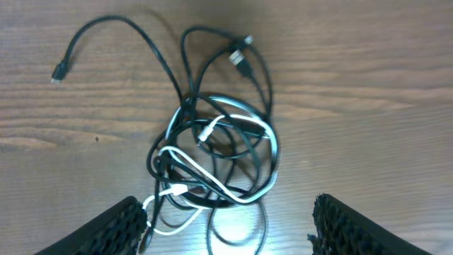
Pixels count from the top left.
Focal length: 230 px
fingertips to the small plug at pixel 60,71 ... 27.1 cm
